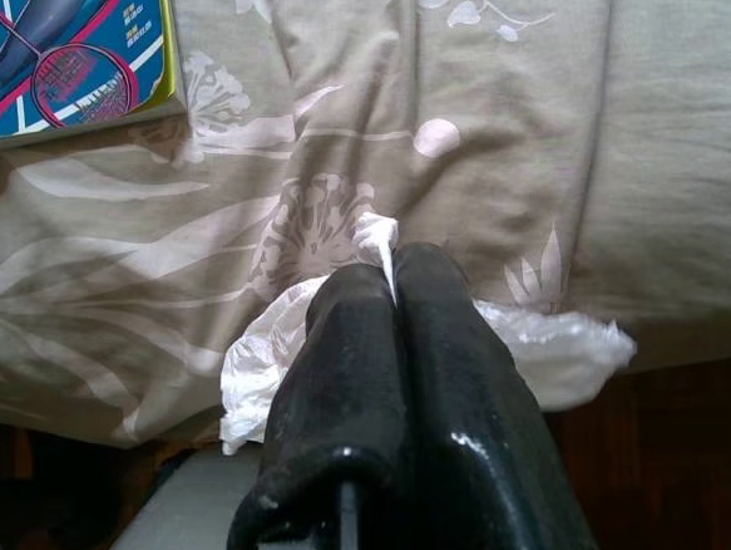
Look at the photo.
Q1. how far away is the spot at (5,5) from the camera in this shot
Use cm.
A1. I'd estimate 22.0 centimetres.

Q2. Tell me the distance from the viewpoint to the spot at (222,281). Use cm.
A2. I'd say 23.7 centimetres.

Q3. what depth is the spot at (99,345) at
Use cm.
A3. About 24.8 centimetres from the camera.

Q4. What depth does the camera see the spot at (455,70) at? Use cm.
A4. 23.3 centimetres or so.

